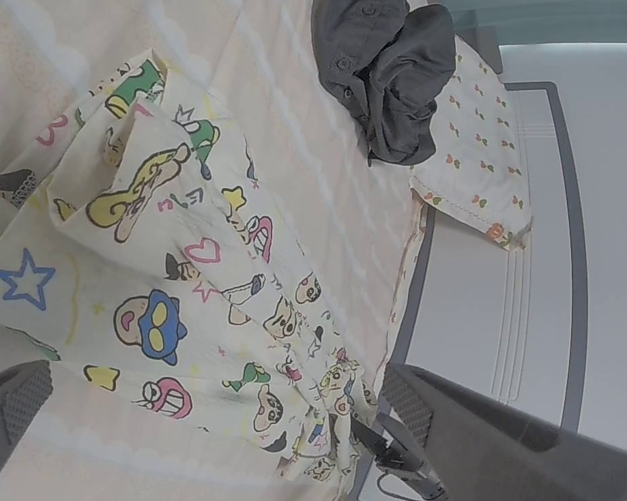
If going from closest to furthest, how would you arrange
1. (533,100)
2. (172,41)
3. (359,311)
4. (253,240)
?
(172,41), (253,240), (359,311), (533,100)

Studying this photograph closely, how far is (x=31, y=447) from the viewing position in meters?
0.142

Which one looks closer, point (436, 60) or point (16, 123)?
point (16, 123)

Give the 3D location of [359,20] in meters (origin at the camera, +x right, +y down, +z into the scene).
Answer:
(0.062, -0.245, 0.345)

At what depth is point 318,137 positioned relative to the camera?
38.6cm

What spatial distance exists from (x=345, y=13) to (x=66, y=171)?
357 millimetres

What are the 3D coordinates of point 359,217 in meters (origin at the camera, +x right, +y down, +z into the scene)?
(0.067, -0.047, 0.523)

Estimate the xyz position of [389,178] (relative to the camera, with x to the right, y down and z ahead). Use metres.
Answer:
(0.143, -0.128, 0.657)

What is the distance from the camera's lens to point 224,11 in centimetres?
22.5

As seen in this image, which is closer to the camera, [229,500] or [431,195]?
[229,500]

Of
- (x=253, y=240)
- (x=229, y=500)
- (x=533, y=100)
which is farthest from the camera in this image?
(x=533, y=100)

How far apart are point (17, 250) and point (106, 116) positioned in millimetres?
76

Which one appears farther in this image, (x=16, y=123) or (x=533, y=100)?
(x=533, y=100)

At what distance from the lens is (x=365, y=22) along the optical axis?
13.55 inches

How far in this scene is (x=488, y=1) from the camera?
129.0 centimetres

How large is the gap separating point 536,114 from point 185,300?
138.2 cm

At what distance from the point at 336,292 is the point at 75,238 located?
0.388 metres

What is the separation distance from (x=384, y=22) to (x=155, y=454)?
455mm

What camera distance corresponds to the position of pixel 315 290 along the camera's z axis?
1.306 ft

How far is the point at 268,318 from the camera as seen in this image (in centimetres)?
28.6

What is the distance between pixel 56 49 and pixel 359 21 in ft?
1.057

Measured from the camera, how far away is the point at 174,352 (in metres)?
0.201

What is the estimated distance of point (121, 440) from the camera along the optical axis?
0.647 feet
